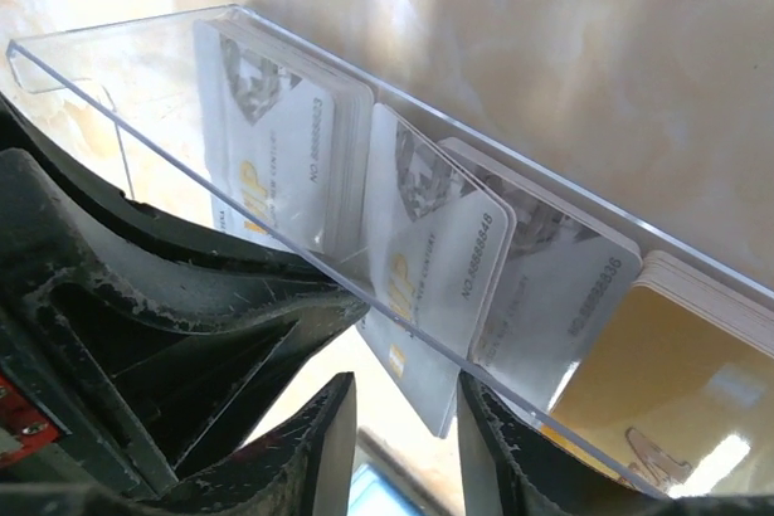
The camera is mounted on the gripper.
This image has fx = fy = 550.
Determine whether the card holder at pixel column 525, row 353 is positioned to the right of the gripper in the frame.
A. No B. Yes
B
